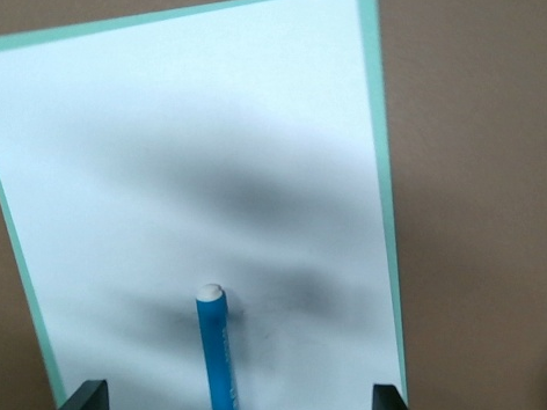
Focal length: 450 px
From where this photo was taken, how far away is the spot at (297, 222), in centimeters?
25.7cm
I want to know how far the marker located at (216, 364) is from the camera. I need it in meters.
0.256m
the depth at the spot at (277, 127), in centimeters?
24.8cm
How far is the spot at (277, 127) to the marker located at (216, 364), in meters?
0.140m
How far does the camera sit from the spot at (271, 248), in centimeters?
25.9cm
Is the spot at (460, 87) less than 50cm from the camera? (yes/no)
yes
